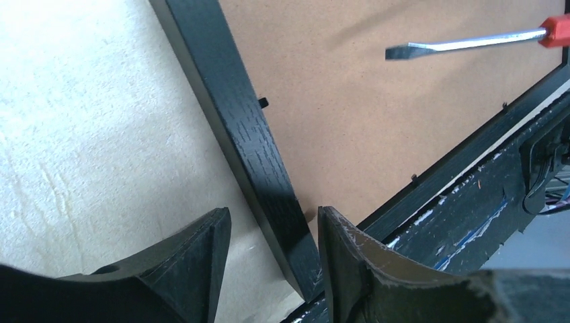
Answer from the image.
what's the side-to-side gap from the fingers to the screwdriver
Report lengths in cm.
Answer: 10.9 cm right
Would a 7 cm advance of the TCP along its approach vector fall short of the screwdriver? Answer yes or no.
Answer: no
